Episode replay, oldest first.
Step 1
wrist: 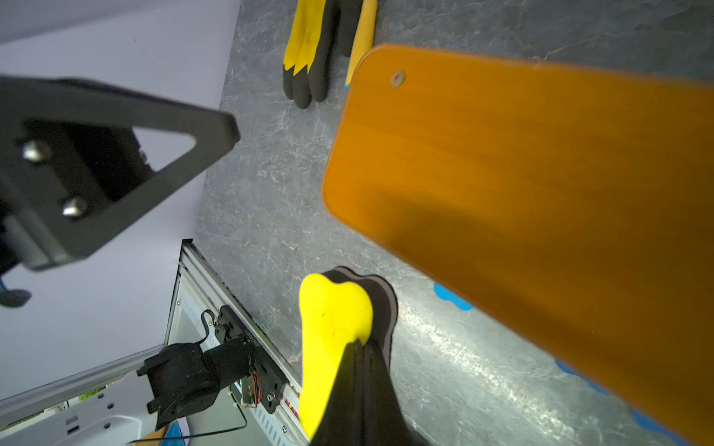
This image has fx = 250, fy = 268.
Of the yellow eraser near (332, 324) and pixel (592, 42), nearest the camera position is the yellow eraser near (332, 324).
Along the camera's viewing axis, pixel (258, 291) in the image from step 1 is 44 cm out.
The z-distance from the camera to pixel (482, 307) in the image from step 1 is 11 cm.
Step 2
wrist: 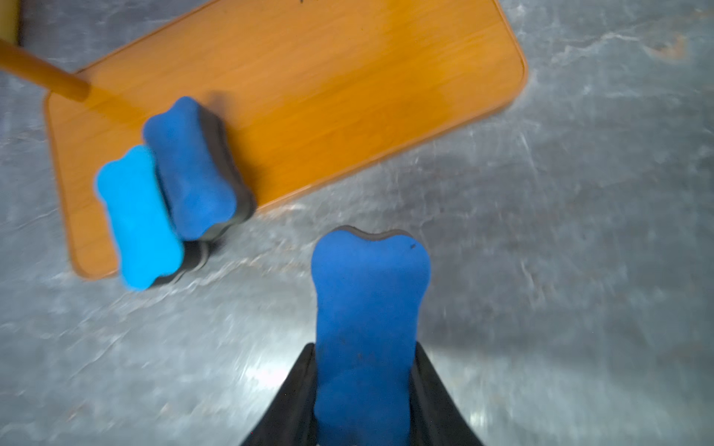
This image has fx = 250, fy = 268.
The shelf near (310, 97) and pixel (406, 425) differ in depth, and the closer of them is pixel (406, 425).
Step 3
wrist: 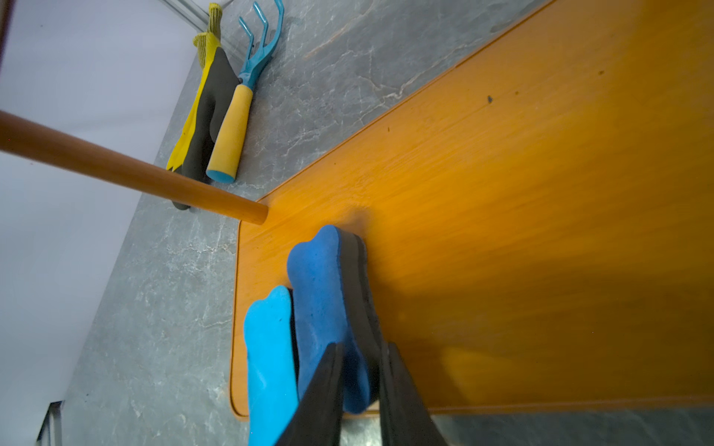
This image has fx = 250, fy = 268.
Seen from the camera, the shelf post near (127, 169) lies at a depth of 12 cm.
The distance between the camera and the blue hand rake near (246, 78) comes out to 28 cm.
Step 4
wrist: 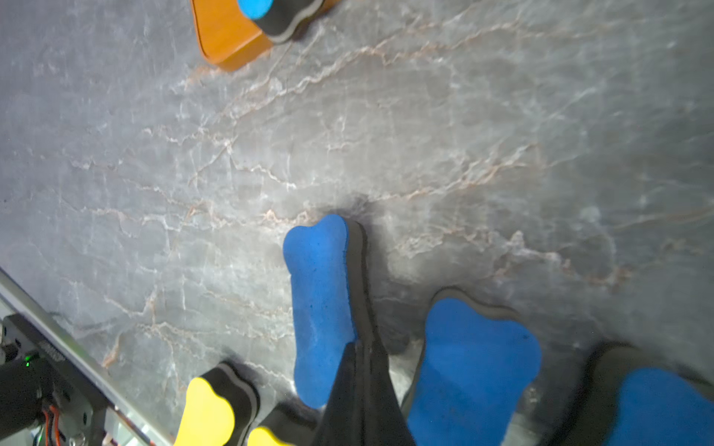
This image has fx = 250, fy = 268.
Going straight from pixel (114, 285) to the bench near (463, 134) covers 29 cm.
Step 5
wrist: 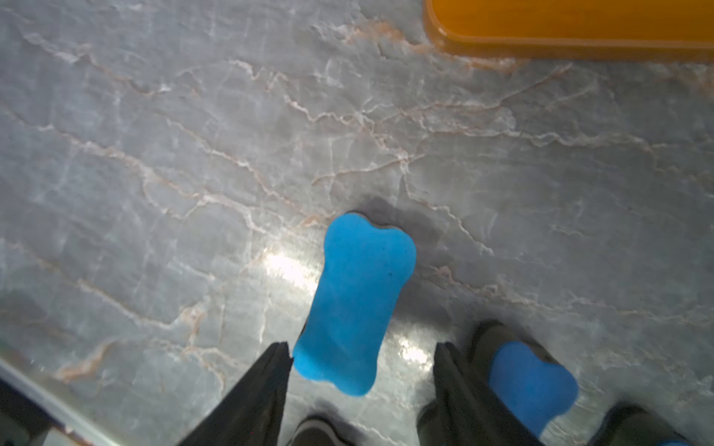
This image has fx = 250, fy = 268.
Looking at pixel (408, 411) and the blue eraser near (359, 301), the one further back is pixel (408, 411).
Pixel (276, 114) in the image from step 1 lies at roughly 41 cm from the camera.
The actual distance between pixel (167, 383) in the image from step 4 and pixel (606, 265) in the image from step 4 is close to 27 cm.
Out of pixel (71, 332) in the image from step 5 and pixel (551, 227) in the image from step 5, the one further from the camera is pixel (71, 332) in the image from step 5.
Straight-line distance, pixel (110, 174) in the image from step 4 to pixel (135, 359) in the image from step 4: 15 cm.
